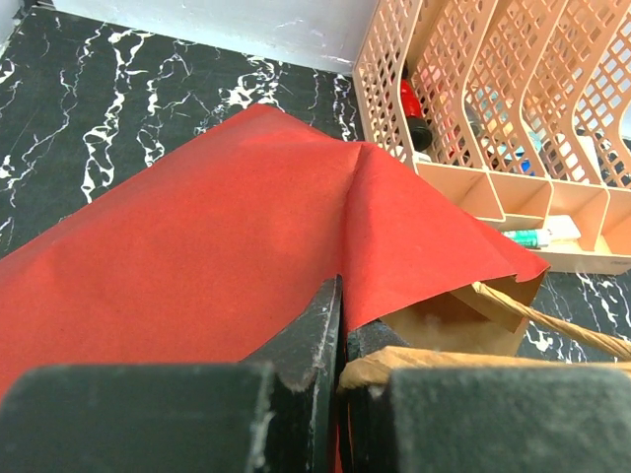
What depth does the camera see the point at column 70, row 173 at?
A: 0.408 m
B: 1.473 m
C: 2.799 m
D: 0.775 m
A
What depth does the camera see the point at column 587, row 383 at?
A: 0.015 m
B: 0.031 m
B
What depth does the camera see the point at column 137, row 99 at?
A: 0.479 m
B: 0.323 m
A
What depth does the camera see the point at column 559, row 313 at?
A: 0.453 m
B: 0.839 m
A
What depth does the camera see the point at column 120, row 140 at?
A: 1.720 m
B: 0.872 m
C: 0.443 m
C
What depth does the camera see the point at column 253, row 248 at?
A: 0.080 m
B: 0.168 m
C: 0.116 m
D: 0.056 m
B
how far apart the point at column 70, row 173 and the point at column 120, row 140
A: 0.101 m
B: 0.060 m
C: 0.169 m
B
